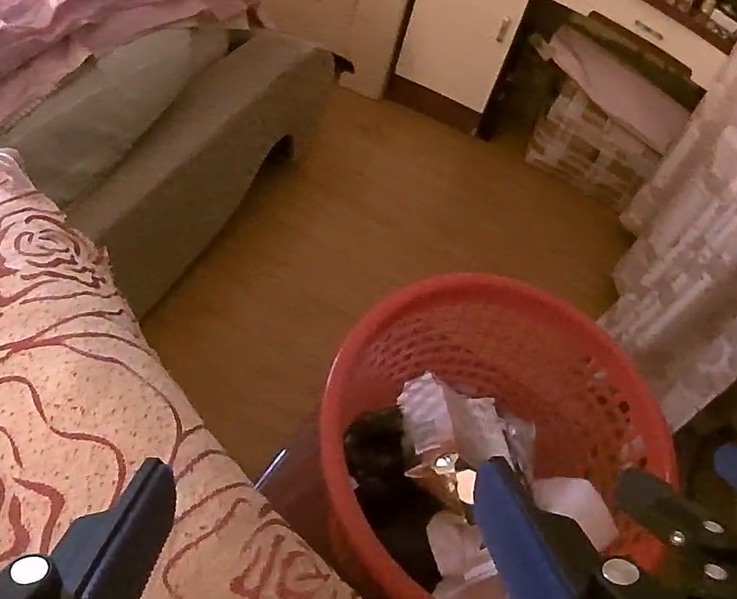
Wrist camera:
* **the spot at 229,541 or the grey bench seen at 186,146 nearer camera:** The spot at 229,541
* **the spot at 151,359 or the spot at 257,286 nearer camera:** The spot at 151,359
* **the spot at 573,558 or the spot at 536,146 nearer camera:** The spot at 573,558
